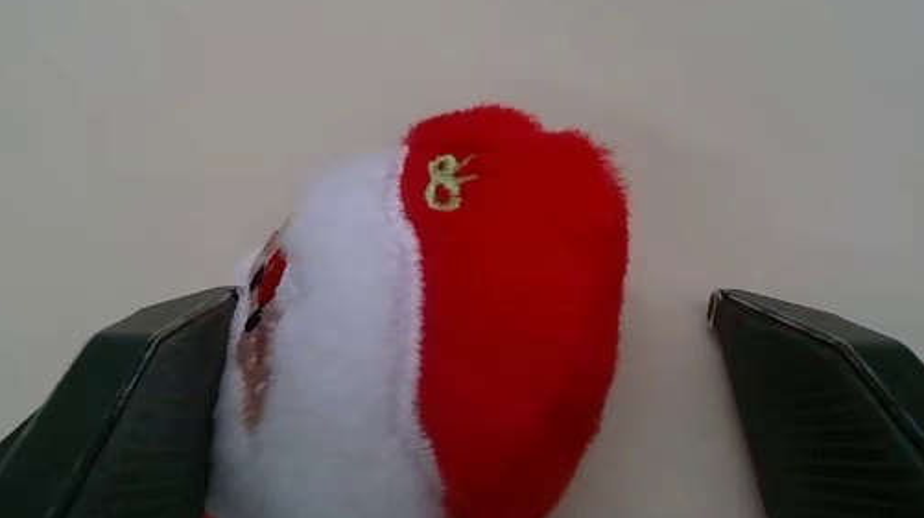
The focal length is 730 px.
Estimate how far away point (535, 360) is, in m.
0.077
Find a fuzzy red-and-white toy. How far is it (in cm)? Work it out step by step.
Pixel: (423, 353)
Endpoints: (231, 329), (605, 395)
Size in the image = sqrt((605 - 231)^2 + (395 - 329)^2) = 380 px
Actual size: about 4.5 cm
Distance = focal length * actual size / size in the image = 730 * 4.5 / 380 = 8.6 cm
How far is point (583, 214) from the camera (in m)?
0.088
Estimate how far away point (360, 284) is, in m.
0.085
